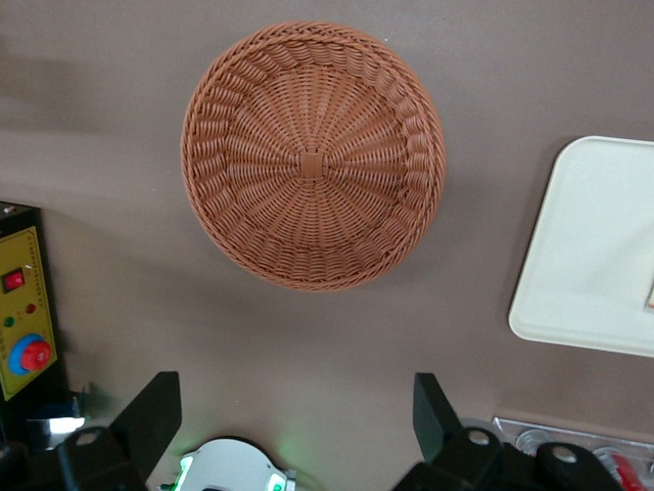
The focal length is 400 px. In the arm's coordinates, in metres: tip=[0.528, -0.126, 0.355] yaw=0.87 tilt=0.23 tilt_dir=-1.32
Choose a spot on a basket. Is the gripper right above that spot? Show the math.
Basket: at (314, 154)
Spot straight below the gripper: (354, 197)
Gap right in the picture ≈ -0.049 m
Gap up in the picture ≈ 0.050 m
Picture right, in the arm's axes = (cos(yaw), sin(yaw)) = (cos(0.87), sin(0.87)) = (0.645, 0.764)
Picture up, in the arm's axes = (-sin(yaw), cos(yaw)) = (-0.764, 0.645)
Move = gap right · picture right + gap up · picture up = -0.049 · (0.645, 0.764) + 0.050 · (-0.764, 0.645) = (-0.070, -0.005) m
New position = tip + move = (0.528, -0.126) + (-0.070, -0.005) = (0.458, -0.131) m
Distance to move = √((-0.070)² + (-0.005)²) = 0.070 m
Lined up (within 0.02 m)? 0.070 ≥ 0.02, so no
